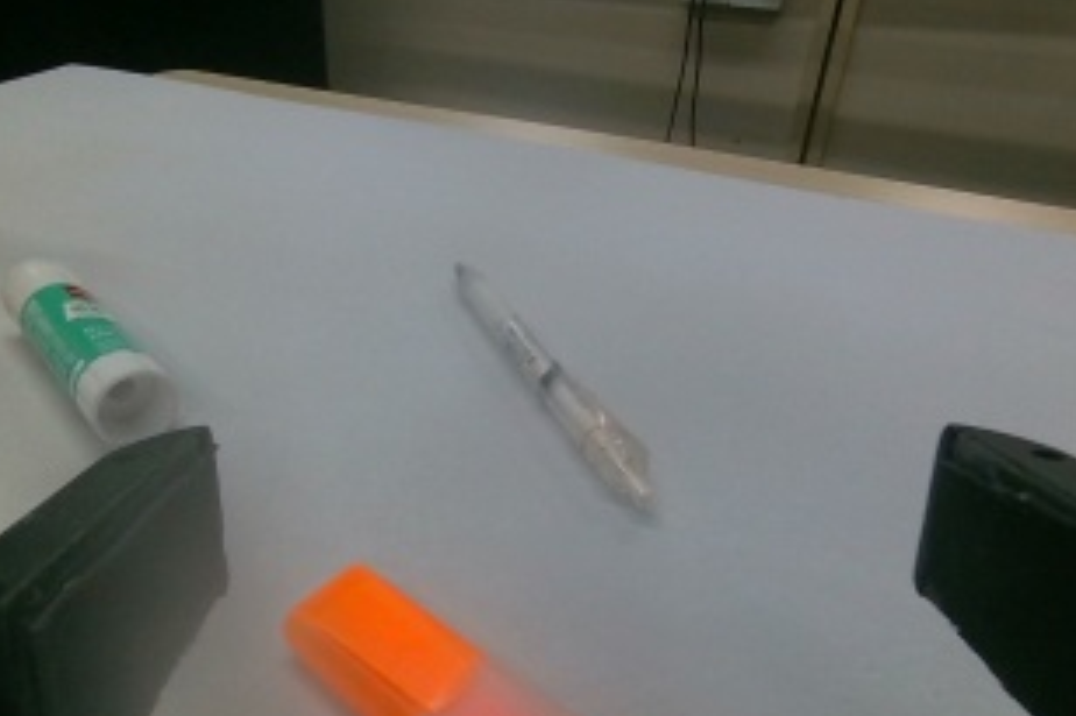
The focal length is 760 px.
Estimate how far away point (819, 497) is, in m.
0.208
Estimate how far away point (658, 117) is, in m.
1.489
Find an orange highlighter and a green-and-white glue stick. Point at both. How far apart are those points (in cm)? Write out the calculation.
Orange highlighter: pixel (462, 703), depth: about 14.1 cm
Green-and-white glue stick: pixel (89, 347), depth: about 22.4 cm
Gap in the image plane: about 13.6 cm
Depth gap = 22.4 - 14.1 = 8.3 cm
Total distance = sqrt(gap in the image plane^2 + depth gap^2) = sqrt(13.6^2 + 8.3^2) = 15.9 cm
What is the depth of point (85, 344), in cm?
22.5
